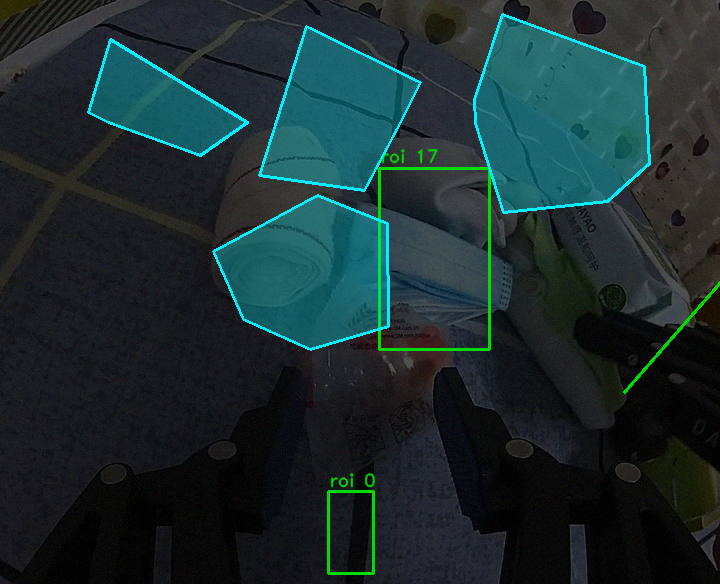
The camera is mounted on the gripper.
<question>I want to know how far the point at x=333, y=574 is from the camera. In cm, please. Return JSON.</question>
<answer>{"value_cm": 10.4}</answer>
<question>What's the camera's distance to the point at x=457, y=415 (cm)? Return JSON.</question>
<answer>{"value_cm": 9.3}</answer>
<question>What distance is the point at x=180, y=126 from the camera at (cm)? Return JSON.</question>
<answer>{"value_cm": 18.0}</answer>
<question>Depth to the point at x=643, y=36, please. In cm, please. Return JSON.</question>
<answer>{"value_cm": 39.2}</answer>
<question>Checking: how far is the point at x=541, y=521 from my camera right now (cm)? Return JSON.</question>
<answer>{"value_cm": 5.4}</answer>
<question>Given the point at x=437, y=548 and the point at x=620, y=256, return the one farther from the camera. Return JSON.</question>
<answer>{"value": "point at x=620, y=256"}</answer>
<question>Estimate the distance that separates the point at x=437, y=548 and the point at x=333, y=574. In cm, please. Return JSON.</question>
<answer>{"value_cm": 4.4}</answer>
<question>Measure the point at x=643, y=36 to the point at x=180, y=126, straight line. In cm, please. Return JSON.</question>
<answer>{"value_cm": 71.9}</answer>
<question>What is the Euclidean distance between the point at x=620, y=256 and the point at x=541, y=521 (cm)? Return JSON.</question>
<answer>{"value_cm": 25.3}</answer>
